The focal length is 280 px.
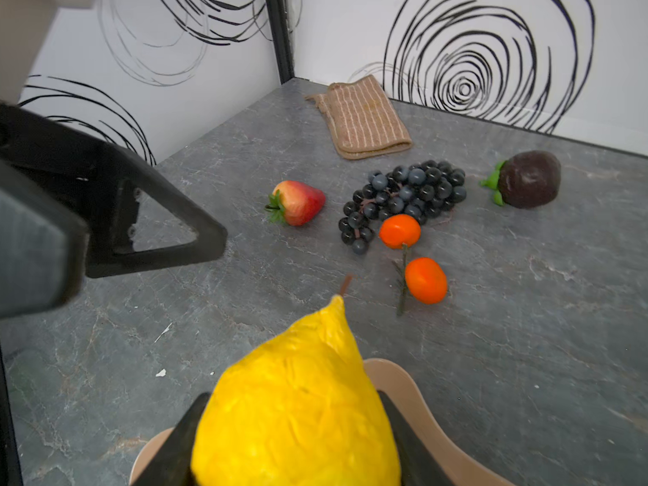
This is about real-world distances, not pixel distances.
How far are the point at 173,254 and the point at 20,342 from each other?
0.367m

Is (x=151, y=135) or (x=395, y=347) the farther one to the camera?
(x=151, y=135)

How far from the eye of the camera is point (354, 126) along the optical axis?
0.518 metres

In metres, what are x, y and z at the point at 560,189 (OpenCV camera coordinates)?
(0.289, -0.063, 0.390)

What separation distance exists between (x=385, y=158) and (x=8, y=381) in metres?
0.560

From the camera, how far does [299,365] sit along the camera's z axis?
0.223 ft

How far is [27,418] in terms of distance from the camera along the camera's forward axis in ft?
0.838

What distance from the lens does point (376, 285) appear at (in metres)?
0.324

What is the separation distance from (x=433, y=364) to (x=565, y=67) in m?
0.447

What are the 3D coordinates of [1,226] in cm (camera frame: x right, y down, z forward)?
(-5.7, -0.3, 4.4)

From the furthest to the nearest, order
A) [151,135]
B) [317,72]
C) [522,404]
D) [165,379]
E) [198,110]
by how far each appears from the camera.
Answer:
[317,72]
[198,110]
[151,135]
[165,379]
[522,404]

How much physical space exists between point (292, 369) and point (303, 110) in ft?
1.981

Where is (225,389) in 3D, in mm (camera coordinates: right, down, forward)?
(-24, 33, 66)

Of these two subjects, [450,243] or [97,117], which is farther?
[97,117]

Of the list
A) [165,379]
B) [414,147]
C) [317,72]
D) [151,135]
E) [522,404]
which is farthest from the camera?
[317,72]

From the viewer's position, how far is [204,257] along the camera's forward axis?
0.133 meters

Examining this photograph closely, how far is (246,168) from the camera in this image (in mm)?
487

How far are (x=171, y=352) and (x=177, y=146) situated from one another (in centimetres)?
48.3

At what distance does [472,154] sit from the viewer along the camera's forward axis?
0.449 metres

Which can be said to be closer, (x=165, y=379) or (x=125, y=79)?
(x=165, y=379)

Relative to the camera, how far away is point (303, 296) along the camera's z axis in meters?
0.322

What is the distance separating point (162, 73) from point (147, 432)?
58.6cm

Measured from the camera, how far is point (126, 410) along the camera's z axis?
0.257 metres
